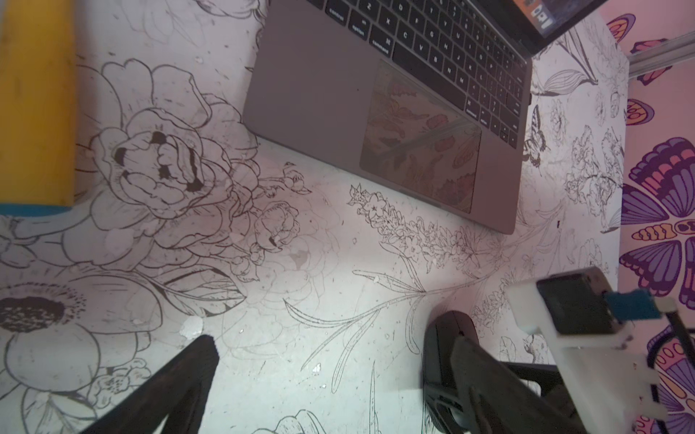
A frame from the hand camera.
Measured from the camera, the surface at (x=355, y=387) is 19.0 cm away.
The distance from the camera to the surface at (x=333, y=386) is 18.1 cm.
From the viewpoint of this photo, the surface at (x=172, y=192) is 13.5 cm away.
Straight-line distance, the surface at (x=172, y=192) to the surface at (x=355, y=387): 18.2 cm.
